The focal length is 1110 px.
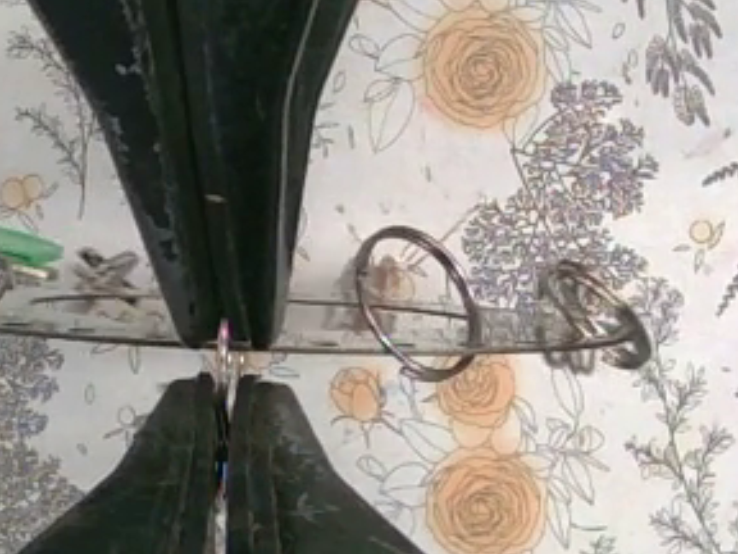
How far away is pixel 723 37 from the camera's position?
37.6 centimetres

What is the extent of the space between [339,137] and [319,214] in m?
0.027

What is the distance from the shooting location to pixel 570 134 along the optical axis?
0.376m

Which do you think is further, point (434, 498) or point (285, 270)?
point (434, 498)

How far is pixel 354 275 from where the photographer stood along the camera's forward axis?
37.6cm

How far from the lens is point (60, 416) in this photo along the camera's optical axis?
1.230ft

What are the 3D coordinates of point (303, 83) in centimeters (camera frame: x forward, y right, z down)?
(11.8, -0.7, -2.1)

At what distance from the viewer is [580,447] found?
38.0 centimetres

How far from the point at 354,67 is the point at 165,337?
112mm

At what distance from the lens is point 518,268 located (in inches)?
14.85

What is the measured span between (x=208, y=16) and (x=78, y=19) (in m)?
0.012

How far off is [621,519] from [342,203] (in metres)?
0.142

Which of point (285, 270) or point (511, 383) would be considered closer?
point (285, 270)

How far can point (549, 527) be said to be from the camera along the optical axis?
0.381 m

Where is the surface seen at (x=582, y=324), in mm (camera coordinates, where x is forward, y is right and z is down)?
(379, 70, 16)

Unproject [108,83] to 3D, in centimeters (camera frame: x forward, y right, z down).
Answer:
(10.1, -2.4, -1.8)

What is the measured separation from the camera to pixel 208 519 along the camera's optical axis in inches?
3.66

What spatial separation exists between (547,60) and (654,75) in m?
0.036

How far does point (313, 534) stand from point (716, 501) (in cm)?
32.0

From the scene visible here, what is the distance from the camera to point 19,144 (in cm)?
37.1
